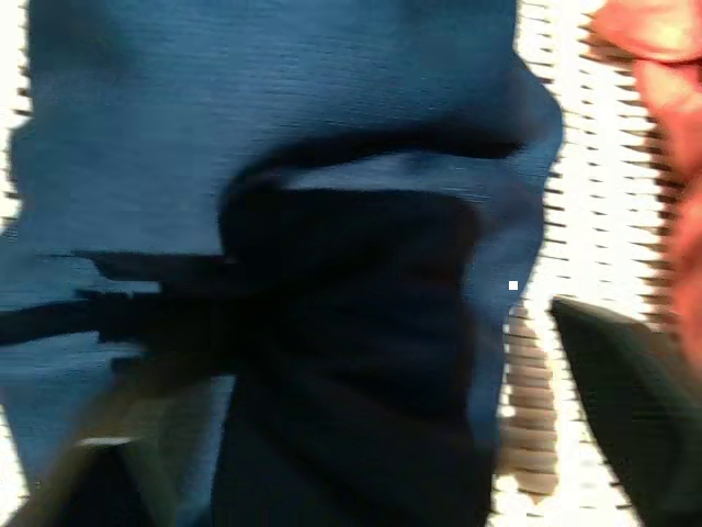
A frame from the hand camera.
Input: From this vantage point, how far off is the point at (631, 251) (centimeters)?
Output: 10.9
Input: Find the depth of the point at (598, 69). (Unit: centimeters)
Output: 11.7
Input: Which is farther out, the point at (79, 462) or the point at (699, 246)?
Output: point at (699, 246)
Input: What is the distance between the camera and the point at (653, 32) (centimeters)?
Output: 11.1
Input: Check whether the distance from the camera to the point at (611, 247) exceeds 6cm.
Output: Yep
